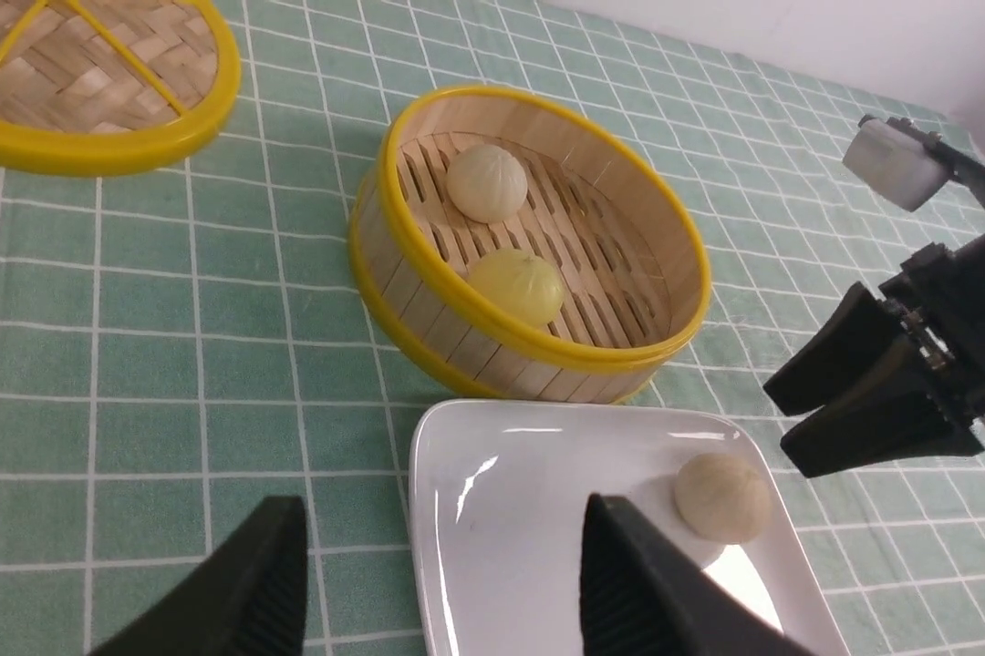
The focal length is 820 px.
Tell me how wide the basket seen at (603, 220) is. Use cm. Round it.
It's about 20 centimeters across.
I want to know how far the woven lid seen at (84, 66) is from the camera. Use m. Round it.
It's about 0.47 meters away.
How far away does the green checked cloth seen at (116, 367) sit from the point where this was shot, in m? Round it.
0.40 meters or so.
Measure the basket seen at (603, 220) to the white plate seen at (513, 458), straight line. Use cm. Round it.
Around 21 centimeters.
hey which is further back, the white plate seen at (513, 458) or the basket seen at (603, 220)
That's the basket.
